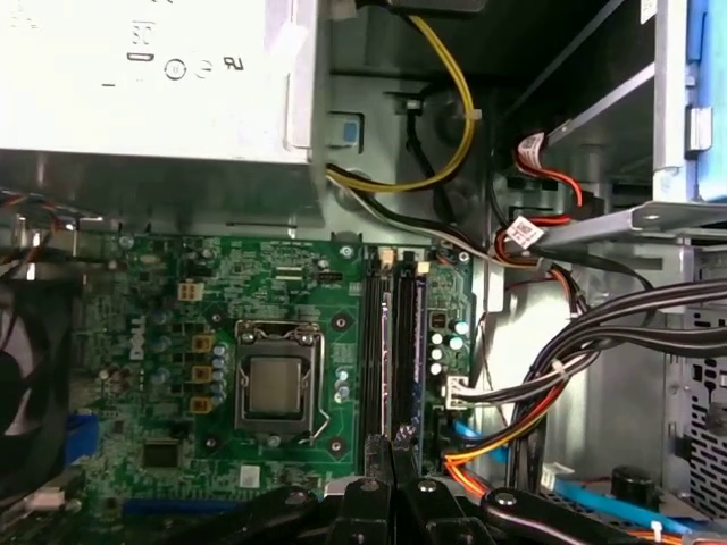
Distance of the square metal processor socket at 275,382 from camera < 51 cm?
yes
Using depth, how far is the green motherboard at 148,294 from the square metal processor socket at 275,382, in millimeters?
They're about 93 mm apart.
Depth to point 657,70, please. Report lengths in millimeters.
It's about 140 mm away.
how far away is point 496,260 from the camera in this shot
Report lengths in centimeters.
Maybe 26.8 cm.
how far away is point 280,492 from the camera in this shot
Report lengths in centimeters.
10.0 cm, roughly.
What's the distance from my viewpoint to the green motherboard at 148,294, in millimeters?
269 mm.
